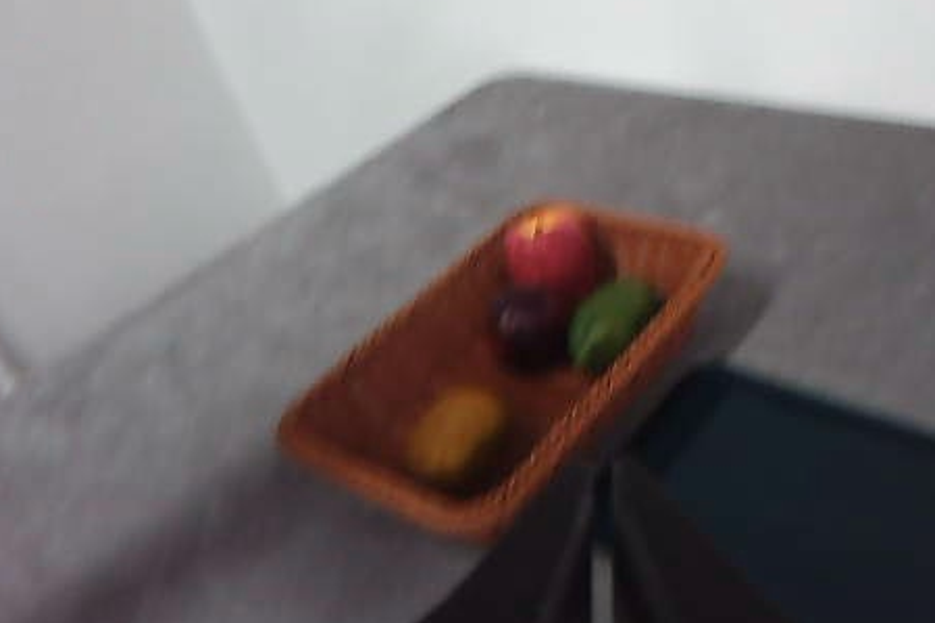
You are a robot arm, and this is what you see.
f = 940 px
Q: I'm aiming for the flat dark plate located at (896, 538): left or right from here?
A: Right
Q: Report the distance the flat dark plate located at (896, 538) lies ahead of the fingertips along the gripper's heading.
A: ~31.6 cm
